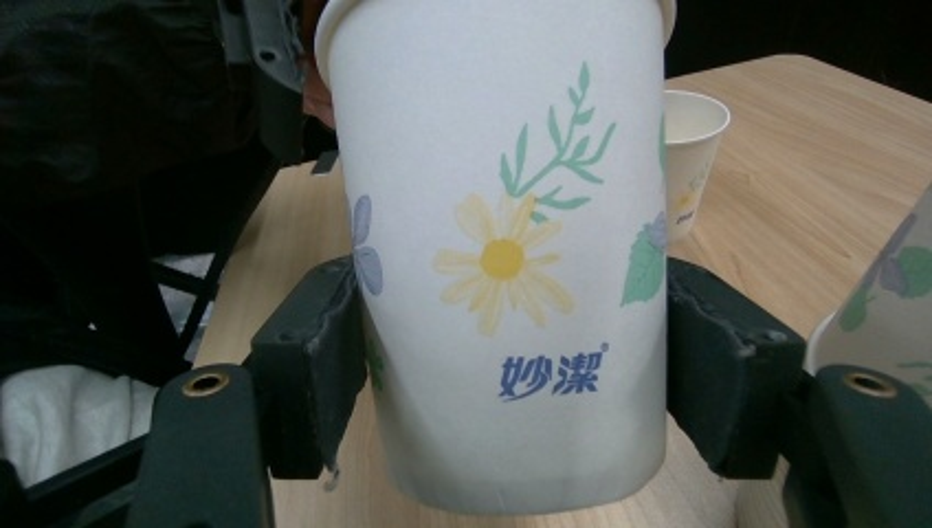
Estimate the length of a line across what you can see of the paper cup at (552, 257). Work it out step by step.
True size ≈ 5.2 cm
Endpoints: (354, 257), (664, 257)
Size in the image = 664 - 354 = 310 px
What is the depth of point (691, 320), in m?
0.080
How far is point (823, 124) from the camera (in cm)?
39.5
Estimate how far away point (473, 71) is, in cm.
6.6
